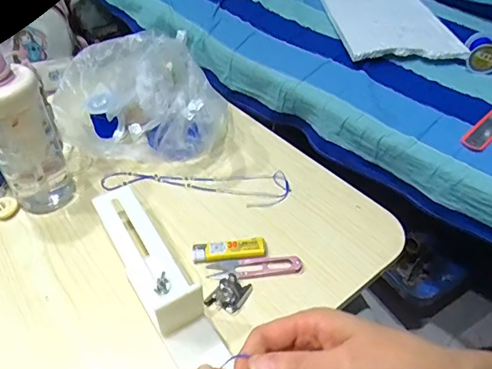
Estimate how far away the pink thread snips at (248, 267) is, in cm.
48.7
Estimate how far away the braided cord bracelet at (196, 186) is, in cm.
58.0
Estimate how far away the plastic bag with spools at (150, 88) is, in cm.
61.0
